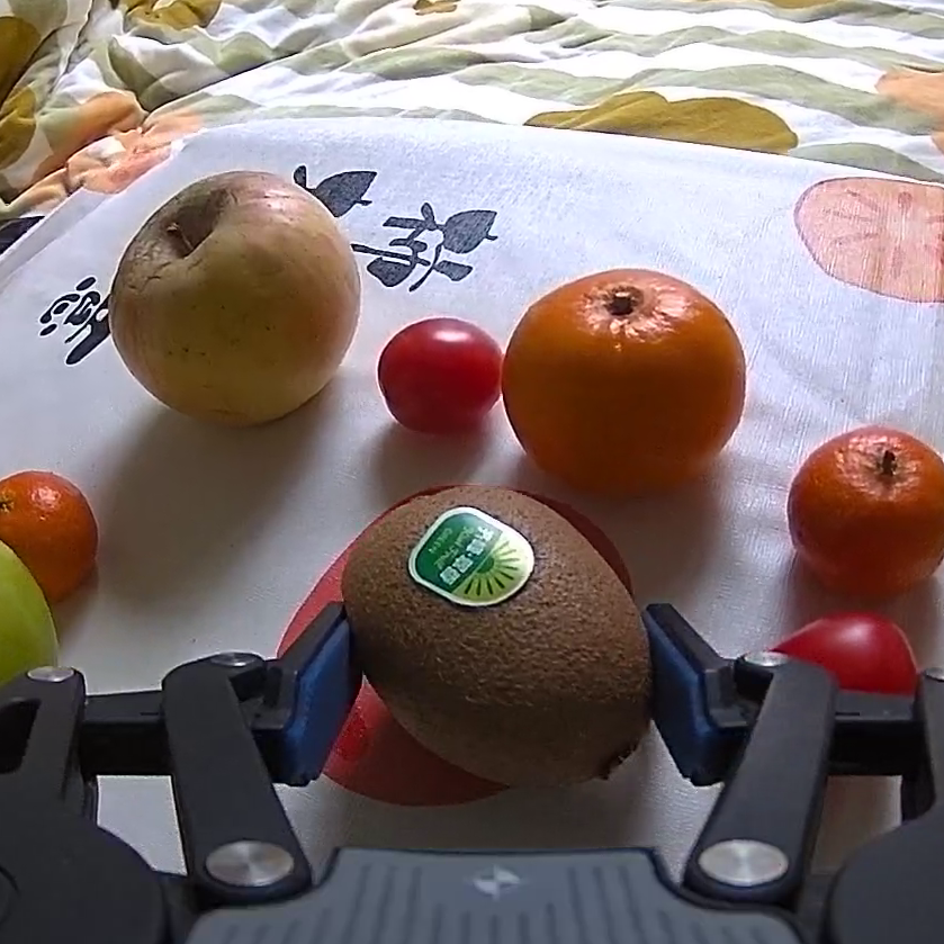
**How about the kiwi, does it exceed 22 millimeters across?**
Yes

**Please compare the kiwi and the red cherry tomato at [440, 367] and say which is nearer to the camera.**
The kiwi

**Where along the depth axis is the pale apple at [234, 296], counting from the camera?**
Roughly 201 millimeters

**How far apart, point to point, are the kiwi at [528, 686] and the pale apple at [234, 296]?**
Roughly 130 millimeters

